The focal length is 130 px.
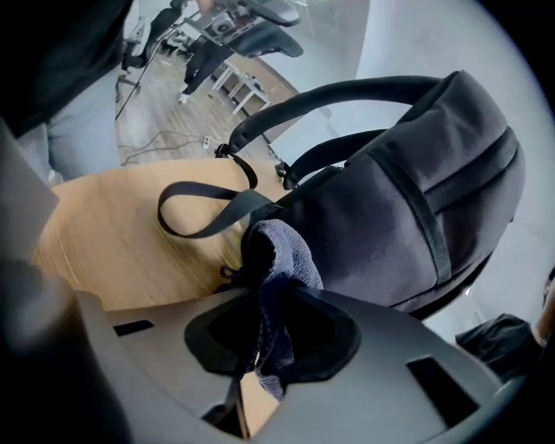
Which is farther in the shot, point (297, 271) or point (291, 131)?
point (291, 131)

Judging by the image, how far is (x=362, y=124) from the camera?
208.7cm

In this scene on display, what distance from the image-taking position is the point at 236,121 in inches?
91.94

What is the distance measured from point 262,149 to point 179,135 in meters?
1.902

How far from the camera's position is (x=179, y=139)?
1.048 metres

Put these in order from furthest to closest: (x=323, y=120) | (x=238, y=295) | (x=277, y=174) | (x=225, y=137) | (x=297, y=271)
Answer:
1. (x=323, y=120)
2. (x=225, y=137)
3. (x=277, y=174)
4. (x=297, y=271)
5. (x=238, y=295)

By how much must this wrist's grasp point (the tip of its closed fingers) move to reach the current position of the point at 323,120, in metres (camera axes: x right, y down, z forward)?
(1.058, -2.210, 2.253)

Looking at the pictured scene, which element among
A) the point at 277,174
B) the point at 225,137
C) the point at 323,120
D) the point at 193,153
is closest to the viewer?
the point at 277,174

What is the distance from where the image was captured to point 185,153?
1045mm

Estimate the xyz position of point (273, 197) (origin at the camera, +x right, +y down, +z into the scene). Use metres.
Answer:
(-0.003, -0.055, 0.314)

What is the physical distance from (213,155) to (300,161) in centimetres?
141.9

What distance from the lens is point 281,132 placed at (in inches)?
113.76

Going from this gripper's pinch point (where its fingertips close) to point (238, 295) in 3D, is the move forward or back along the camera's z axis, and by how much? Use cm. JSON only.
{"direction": "back", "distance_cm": 2.8}

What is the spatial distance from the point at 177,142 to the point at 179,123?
384mm

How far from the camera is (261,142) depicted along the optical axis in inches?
111.73

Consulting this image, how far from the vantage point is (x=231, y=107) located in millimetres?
2518

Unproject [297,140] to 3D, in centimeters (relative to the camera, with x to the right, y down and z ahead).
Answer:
(51.5, -183.3, 274.6)

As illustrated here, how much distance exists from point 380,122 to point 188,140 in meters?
3.424

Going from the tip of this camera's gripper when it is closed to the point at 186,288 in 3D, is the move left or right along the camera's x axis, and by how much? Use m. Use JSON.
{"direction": "left", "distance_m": 0.068}

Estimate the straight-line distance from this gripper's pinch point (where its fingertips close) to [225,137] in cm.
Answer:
221.7

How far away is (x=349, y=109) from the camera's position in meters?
2.042

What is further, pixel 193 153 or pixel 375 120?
pixel 375 120

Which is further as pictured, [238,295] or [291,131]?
[291,131]

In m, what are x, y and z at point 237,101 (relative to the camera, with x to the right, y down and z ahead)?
(-1.050, -3.330, 2.841)

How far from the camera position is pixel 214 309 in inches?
2.60

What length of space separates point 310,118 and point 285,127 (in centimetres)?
63.4

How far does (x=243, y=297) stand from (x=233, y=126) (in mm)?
2866
